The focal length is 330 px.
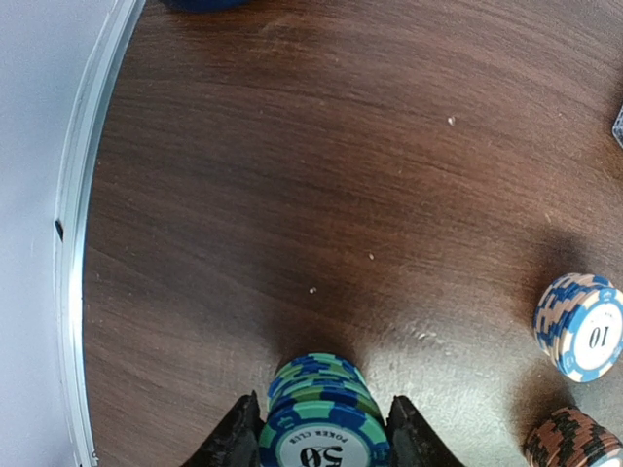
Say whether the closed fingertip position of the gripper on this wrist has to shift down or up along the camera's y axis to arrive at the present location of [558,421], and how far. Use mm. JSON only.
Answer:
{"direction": "down", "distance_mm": 36}

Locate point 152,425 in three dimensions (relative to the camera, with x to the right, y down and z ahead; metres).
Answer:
(-0.088, 0.096, 0.139)

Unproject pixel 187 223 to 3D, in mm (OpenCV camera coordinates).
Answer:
(-54, -8, 126)

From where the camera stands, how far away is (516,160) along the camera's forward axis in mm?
115

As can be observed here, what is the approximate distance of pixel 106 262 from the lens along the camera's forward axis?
131 millimetres

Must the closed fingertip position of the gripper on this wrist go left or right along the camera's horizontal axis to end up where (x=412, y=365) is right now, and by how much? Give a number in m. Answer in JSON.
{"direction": "right", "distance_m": 0.037}

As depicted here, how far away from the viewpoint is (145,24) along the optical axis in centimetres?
11.9

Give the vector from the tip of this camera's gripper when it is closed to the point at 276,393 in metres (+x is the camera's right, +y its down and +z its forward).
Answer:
(-0.016, -0.001, 0.011)

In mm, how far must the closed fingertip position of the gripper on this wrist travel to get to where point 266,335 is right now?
45

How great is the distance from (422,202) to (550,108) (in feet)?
0.252

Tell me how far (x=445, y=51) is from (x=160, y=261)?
149mm

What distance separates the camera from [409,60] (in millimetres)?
114

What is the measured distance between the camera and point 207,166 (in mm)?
124

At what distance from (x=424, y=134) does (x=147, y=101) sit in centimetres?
11.9

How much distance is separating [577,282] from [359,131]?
4.20 inches

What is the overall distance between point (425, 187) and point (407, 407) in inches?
3.09

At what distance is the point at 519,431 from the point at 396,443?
9.9cm

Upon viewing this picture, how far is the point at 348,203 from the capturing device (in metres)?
0.122

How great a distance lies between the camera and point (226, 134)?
0.122 metres

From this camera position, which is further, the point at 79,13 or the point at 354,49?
the point at 79,13

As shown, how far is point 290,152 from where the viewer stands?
0.397 ft

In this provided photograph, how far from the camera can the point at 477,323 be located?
123 mm

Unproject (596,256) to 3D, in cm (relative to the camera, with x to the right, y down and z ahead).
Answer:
(13.0, 0.6, 11.6)
